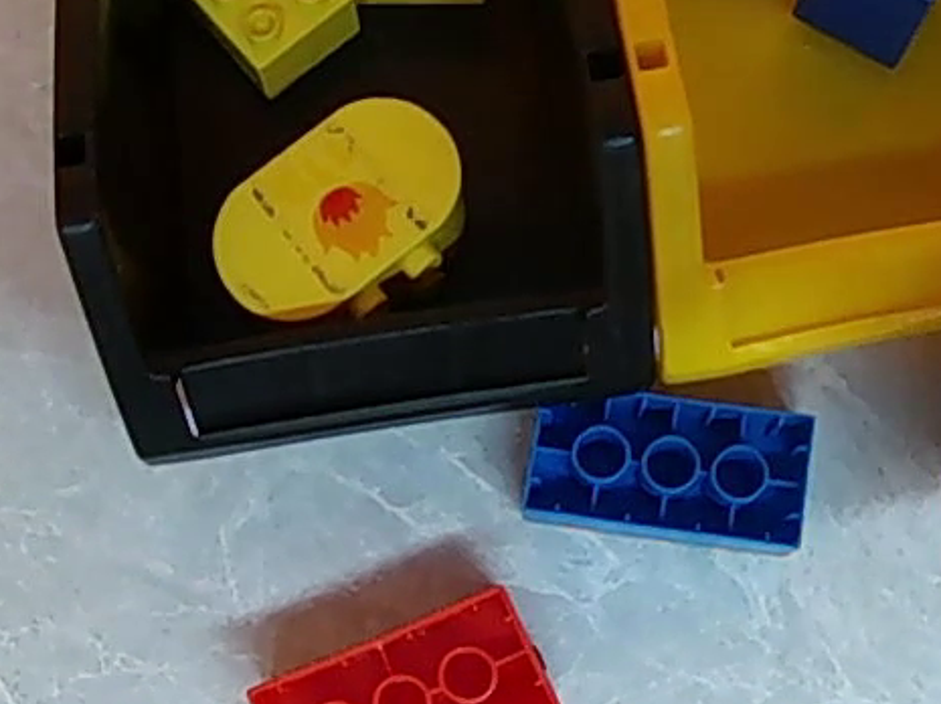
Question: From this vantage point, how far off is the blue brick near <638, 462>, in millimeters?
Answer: About 306 mm

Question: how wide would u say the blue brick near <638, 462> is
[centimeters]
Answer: About 3.3 cm

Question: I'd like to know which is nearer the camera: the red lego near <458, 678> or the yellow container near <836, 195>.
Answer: The red lego

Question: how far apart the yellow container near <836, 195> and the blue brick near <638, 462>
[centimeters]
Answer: About 9.2 cm

